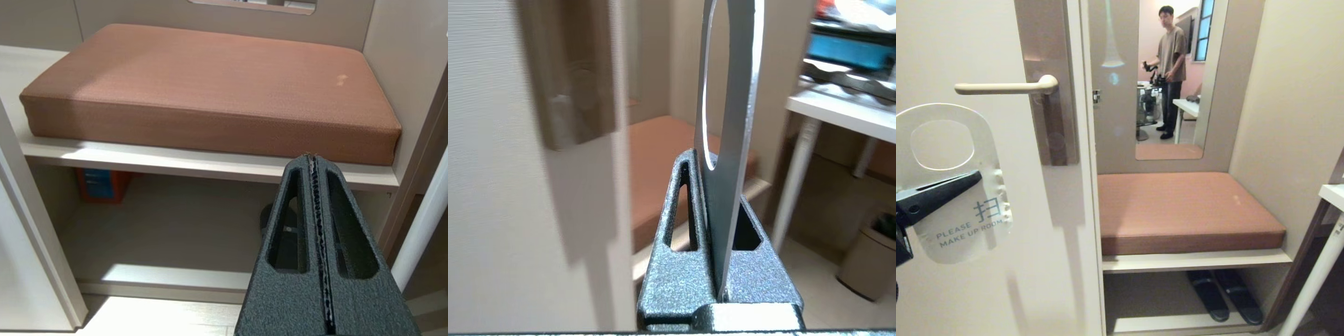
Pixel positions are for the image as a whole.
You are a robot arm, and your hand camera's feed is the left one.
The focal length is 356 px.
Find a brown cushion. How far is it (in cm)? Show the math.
Location: (208, 86)
Opposite edges: (38, 76), (391, 106)
Span in pixels = sqrt((391 - 38)**2 + (106 - 76)**2) = 354 px
Actual span ~ 65.1 cm
Distance from the camera = focal length * actual span / span in pixels = 356 * 65.1 / 354 = 65.5 cm
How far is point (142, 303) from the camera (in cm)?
85.4
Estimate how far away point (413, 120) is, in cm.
59.2
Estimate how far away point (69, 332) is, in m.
0.792
